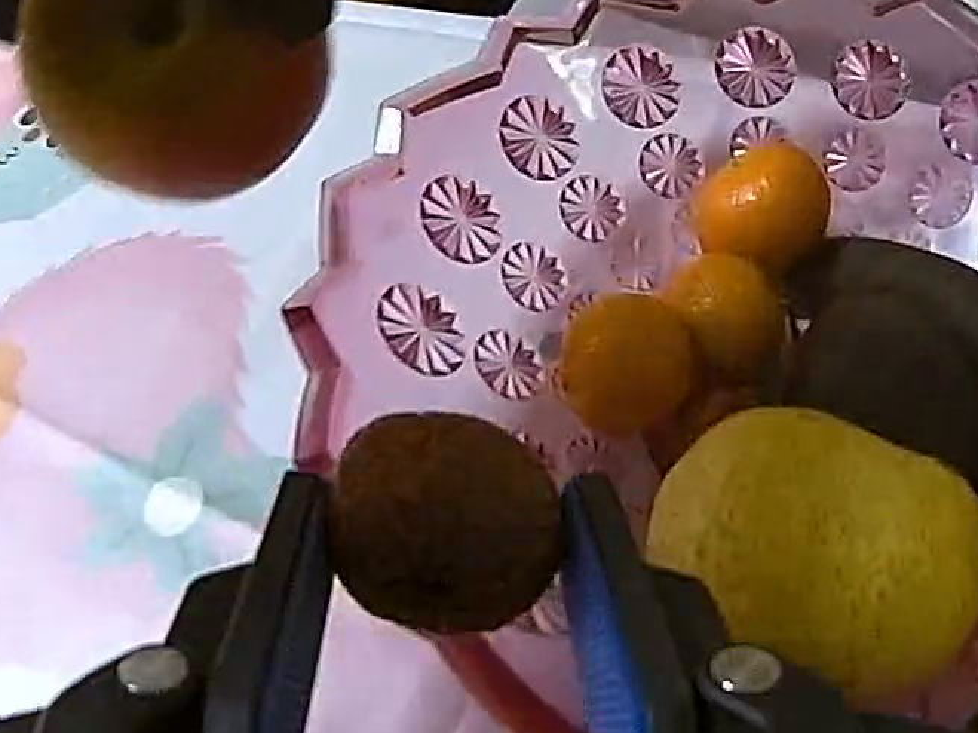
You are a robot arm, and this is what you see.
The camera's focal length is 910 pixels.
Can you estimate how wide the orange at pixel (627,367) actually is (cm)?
3.7 centimeters wide.
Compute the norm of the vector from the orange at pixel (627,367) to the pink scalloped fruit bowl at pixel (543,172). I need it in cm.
I get 8.2 centimeters.
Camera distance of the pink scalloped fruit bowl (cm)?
The camera is 29.4 centimeters from the pink scalloped fruit bowl.
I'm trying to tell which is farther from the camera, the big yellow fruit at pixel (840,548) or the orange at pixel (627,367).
The orange is further.
